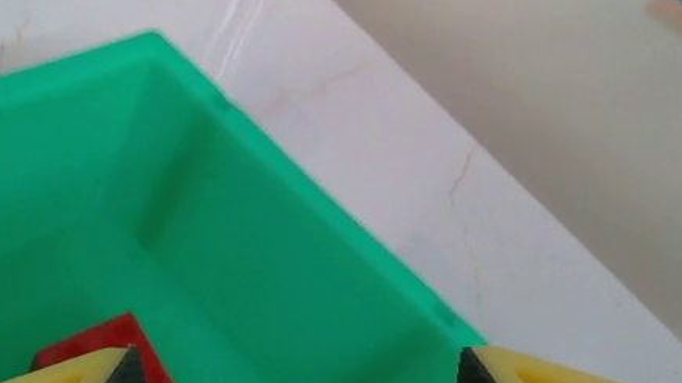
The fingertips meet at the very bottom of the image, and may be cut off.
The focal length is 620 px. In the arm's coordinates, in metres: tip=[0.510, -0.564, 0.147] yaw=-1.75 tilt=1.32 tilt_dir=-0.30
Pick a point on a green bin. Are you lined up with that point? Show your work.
Green bin: at (257, 197)
Spot straight below the gripper: below the image
Gap right in the image ≈ 0.010 m
Gap up in the image ≈ 0.083 m
Image right, in the arm's axes = (cos(yaw), sin(yaw)) = (cos(-1.75), sin(-1.75)) = (-0.178, -0.984)
Image up, in the arm's axes = (-sin(yaw), cos(yaw)) = (0.984, -0.178)
Move = gap right × image right + gap up × image up = 0.010 × (-0.178, -0.984) + 0.083 × (0.984, -0.178) = (0.080, -0.025) m
Goal = tip + move = (0.510, -0.564) + (0.080, -0.025) = (0.590, -0.589) m
Length of the move = √(0.080² + (-0.025)²) = 0.084 m
Lined up (within 0.02 m)? 0.084 ≥ 0.02, so no
